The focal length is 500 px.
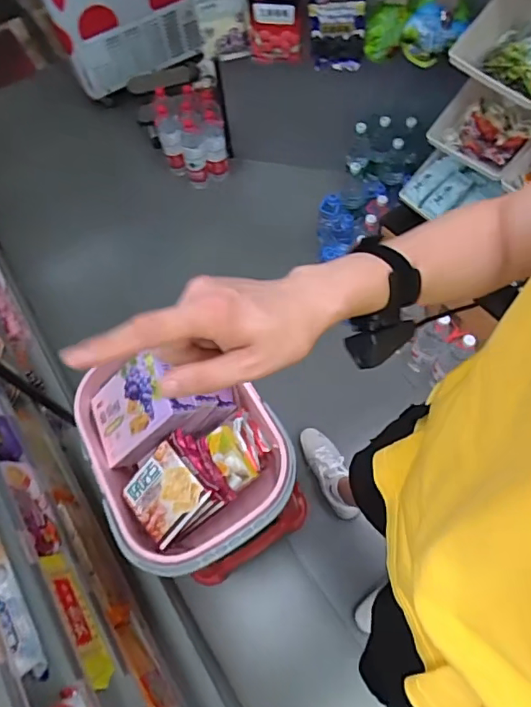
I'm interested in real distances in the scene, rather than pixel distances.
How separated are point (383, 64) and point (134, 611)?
5.454 feet

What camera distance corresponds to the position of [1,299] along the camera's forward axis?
1591 mm

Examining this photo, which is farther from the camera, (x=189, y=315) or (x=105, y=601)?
(x=105, y=601)

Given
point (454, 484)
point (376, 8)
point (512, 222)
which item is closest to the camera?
point (454, 484)

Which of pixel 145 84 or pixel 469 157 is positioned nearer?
pixel 469 157

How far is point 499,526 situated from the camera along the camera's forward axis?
320 millimetres

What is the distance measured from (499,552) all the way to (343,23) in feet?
5.135

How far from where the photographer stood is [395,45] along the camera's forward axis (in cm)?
139.7

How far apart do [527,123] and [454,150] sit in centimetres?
17.7

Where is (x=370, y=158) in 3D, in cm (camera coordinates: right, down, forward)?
(42.0, -78.2, 190.6)

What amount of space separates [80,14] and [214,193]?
2.697 ft

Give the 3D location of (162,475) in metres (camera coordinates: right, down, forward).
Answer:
(-0.167, 0.194, 0.836)

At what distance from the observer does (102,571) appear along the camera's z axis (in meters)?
1.030

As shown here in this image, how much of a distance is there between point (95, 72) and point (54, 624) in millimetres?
2018

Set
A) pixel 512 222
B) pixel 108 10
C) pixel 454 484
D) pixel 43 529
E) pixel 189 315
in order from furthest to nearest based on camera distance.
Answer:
pixel 108 10
pixel 43 529
pixel 512 222
pixel 454 484
pixel 189 315

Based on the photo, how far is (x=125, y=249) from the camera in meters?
2.125

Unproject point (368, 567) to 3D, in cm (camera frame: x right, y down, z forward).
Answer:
(28.0, 57.0, 140.4)

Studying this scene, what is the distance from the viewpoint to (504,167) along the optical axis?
1130mm

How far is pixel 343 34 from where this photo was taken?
143.3cm

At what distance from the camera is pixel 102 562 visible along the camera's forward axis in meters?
1.043

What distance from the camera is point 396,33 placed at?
4.552 ft

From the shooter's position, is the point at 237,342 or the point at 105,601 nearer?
the point at 237,342

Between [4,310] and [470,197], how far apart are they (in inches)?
55.84
